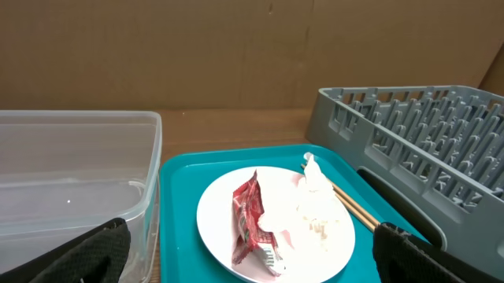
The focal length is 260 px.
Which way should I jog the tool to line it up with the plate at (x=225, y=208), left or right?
Pretty sure it's left.
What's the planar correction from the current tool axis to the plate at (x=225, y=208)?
The gripper should go 0.034 metres to the left and 0.147 metres down.
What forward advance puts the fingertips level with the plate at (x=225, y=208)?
Estimated 0.185 metres.
